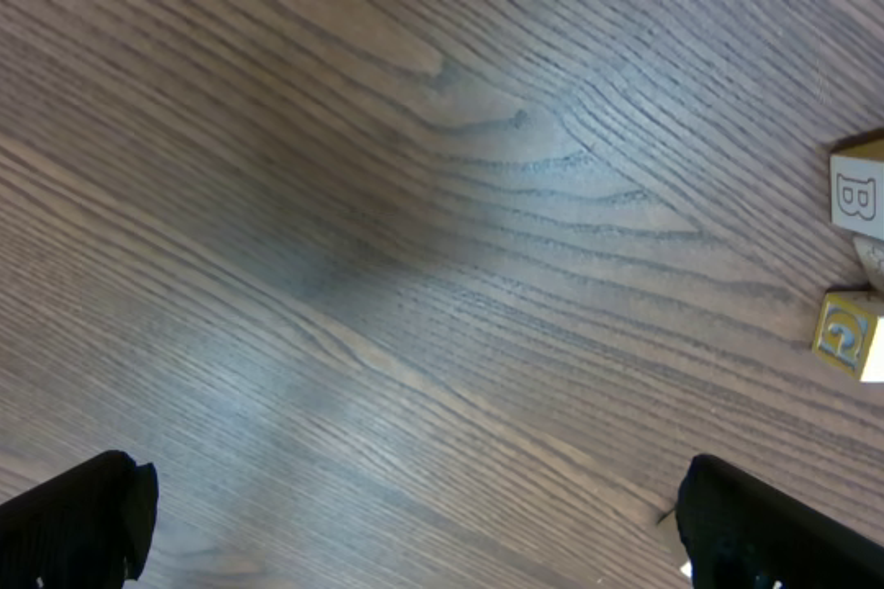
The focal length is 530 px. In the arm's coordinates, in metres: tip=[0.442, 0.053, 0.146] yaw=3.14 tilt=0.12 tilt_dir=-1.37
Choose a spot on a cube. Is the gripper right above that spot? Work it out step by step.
Cube: at (874, 170)
Going straight down, the gripper lands at: (404, 257)
Error right in the picture: about 0.173 m
Error up in the picture: about 0.044 m
Picture right, in the arm's axes = (cos(yaw), sin(yaw)) = (cos(3.14), sin(3.14)) = (-1.000, 0.002)
Picture up, in the arm's axes = (-sin(yaw), cos(yaw)) = (-0.002, -1.000)
Move = error right * picture right + error up * picture up = 0.173 * (-1.000, 0.002) + 0.044 * (-0.002, -1.000) = (-0.173, -0.044) m
Goal = tip + move = (0.442, 0.053) + (-0.173, -0.044) = (0.269, 0.009) m
Length of the move = sqrt((-0.173)^2 + (-0.044)^2) = 0.179 m
Lined up (within 0.02 m)? 0.179 >= 0.02, so no
